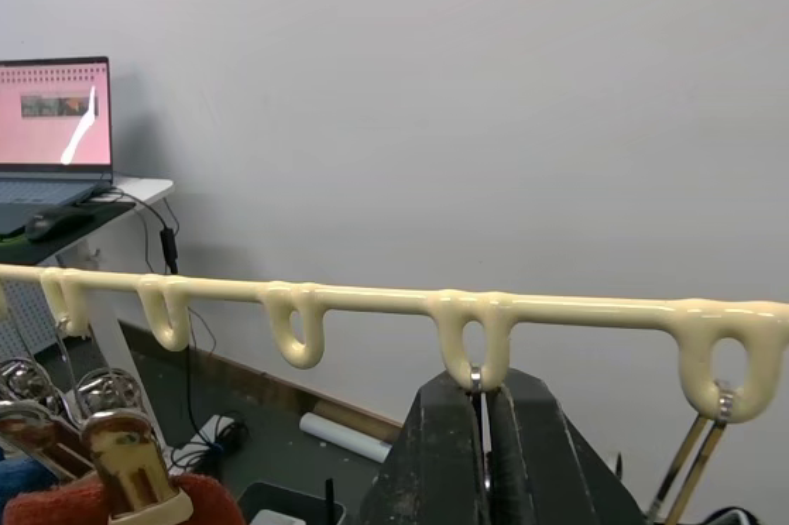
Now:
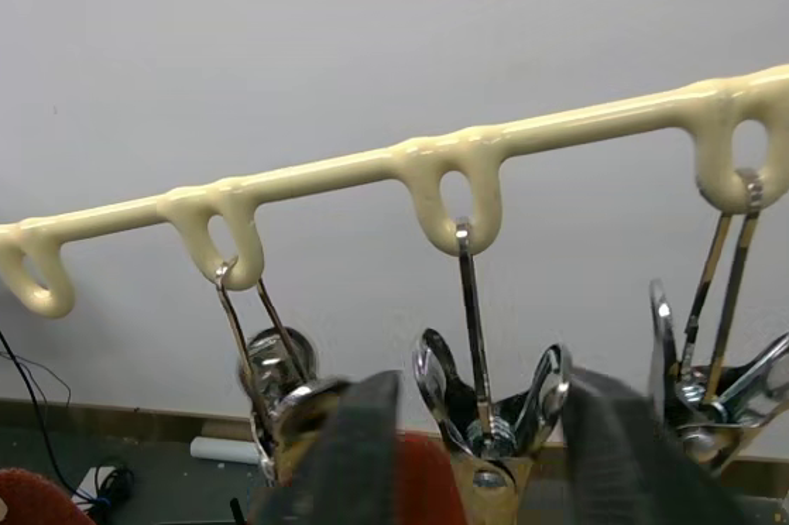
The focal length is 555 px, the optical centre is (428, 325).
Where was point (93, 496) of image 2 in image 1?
[211, 440]
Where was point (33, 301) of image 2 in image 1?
moved
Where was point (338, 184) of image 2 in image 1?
moved
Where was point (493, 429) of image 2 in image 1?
moved
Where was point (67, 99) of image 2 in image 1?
[277, 93]
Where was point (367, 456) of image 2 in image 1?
on the gripper
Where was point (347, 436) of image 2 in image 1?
on the gripper
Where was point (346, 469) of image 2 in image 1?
on the gripper
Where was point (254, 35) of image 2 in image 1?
[451, 61]
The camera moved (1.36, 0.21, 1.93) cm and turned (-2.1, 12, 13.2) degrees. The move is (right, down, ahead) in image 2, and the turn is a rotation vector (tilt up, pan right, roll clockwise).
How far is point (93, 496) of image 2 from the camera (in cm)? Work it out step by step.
Match in image 1: (211, 440)
Lens distortion: small
Without the rotation = (211, 440) rotated by (2.1, -12, -13.2) degrees = (101, 495)
Shift in x = 101 − 93 = 8 px, too small to triangulate
Depth by eye ≈ 109.7 cm
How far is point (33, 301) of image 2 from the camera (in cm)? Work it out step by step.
Match in image 1: it moved, so can't triangulate
Depth by eye ≈ 15.1 cm
